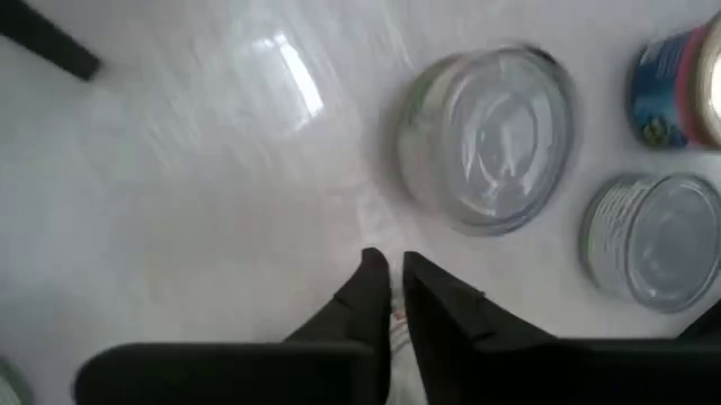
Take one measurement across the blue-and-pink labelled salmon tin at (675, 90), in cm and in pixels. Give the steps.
Actual size ≈ 6.5 cm
Opposite edges: (675, 35), (675, 147)
Size in pixels = 147 - 35 = 112 px
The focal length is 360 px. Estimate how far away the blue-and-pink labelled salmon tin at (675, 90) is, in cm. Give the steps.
Distance = focal length × actual size / size in pixels = 360 × 6.5 / 112 = 20.9 cm
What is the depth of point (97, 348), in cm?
16.4
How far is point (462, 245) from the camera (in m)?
0.208
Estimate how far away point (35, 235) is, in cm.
15.5
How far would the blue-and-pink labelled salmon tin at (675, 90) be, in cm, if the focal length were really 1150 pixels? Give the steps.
Distance = focal length × actual size / size in pixels = 1150 × 6.5 / 112 = 66.7 cm
